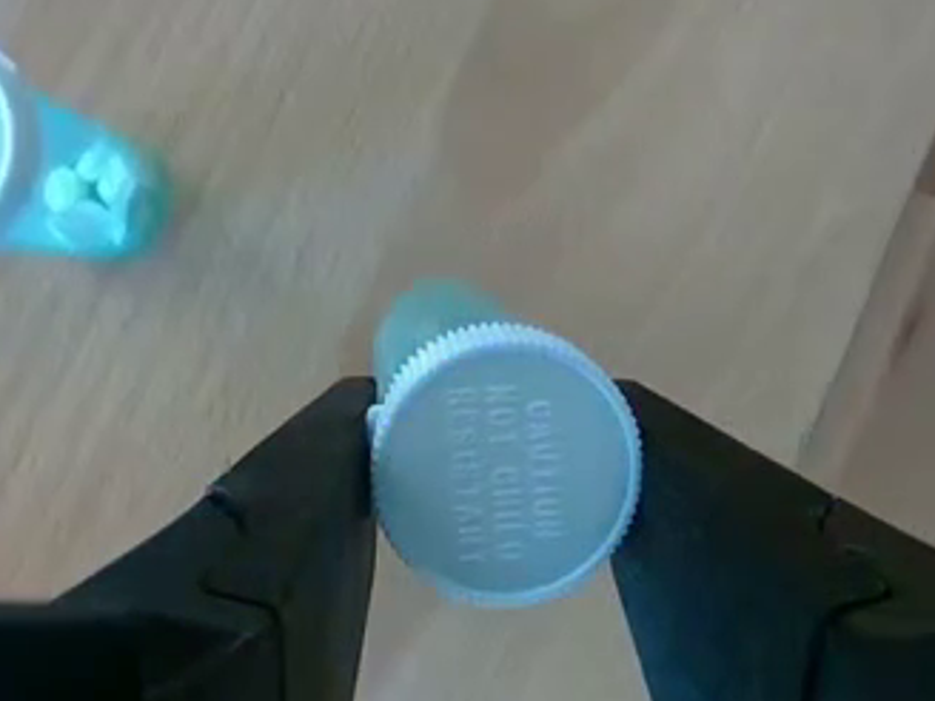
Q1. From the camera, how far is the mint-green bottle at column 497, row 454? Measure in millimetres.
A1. 88 mm.

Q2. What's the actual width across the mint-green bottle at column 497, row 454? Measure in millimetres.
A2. About 28 mm.

